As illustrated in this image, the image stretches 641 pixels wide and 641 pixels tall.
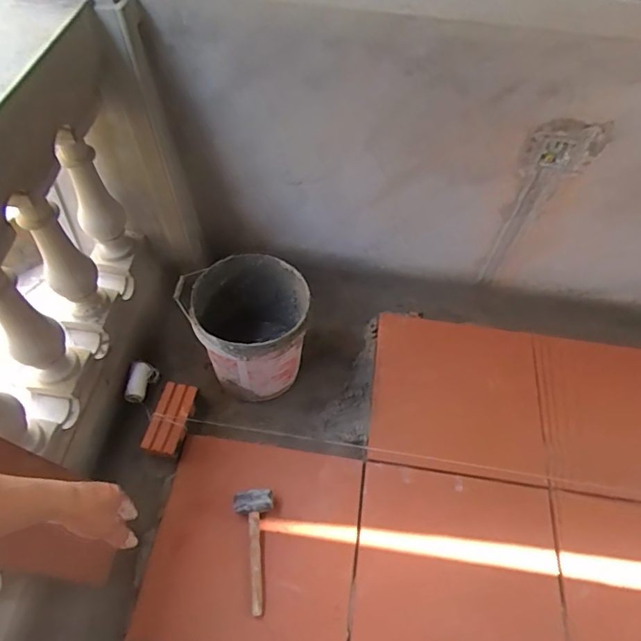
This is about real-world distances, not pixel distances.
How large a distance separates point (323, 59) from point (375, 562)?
1.25 meters

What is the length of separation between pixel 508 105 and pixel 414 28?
0.917 feet

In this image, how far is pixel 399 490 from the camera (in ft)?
4.48

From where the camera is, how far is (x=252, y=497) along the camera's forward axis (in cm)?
127.9

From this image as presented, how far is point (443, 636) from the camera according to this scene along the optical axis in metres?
1.19

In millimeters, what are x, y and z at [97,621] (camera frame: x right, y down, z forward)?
(-521, 704, 1161)

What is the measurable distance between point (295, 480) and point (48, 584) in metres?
0.62

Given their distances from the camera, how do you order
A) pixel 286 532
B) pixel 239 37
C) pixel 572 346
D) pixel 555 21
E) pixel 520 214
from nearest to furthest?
pixel 555 21, pixel 239 37, pixel 286 532, pixel 520 214, pixel 572 346

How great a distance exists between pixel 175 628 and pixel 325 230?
1175mm

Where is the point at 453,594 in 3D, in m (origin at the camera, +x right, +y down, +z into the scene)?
(0.330, 0.681, 1.237)

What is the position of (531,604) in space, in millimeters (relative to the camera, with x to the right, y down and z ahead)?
(514, 694, 1214)

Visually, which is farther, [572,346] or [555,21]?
[572,346]

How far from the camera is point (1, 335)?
71.01 inches

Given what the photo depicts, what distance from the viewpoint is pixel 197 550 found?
1.27 metres

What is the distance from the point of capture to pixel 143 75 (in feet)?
4.17

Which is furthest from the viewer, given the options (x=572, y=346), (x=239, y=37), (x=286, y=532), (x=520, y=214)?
(x=572, y=346)

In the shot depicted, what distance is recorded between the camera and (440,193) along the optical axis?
4.643 feet

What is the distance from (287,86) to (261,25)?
15.4 cm

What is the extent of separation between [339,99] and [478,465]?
1.05 metres

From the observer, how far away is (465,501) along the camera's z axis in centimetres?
134.6

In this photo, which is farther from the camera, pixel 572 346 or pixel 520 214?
pixel 572 346

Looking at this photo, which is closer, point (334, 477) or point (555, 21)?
point (555, 21)

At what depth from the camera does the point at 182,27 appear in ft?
3.85
